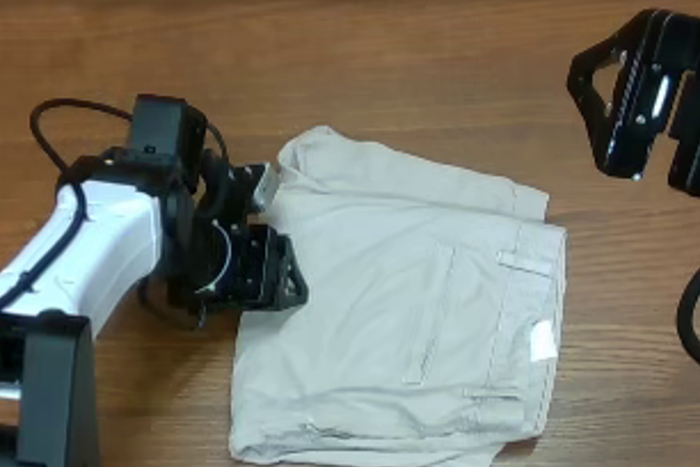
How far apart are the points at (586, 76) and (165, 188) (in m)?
0.317
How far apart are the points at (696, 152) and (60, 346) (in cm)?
30.7
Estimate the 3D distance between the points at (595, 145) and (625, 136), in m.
0.022
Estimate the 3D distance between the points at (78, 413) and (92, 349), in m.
0.034
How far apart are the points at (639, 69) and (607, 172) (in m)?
0.043
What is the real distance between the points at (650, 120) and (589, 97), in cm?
5.6
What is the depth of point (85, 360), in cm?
52.7
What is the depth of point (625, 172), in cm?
43.9
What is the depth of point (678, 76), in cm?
42.3
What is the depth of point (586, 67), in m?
0.475
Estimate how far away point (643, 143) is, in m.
0.437
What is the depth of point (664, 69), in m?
0.419
